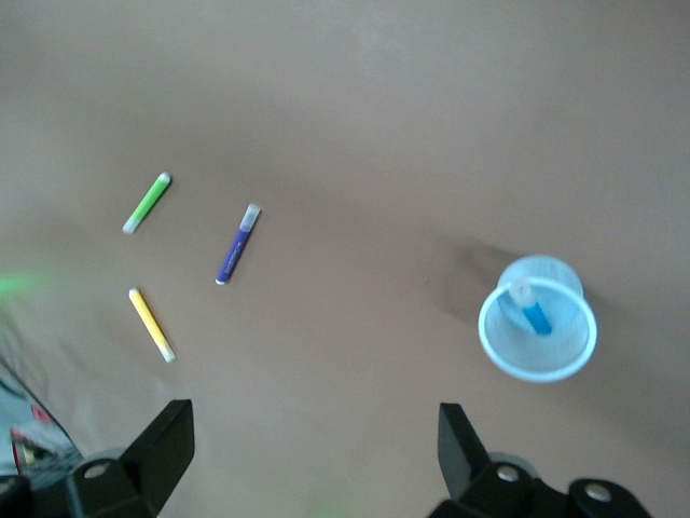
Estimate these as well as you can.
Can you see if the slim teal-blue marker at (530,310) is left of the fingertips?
No.
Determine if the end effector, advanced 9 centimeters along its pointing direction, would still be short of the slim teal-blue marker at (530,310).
Yes.
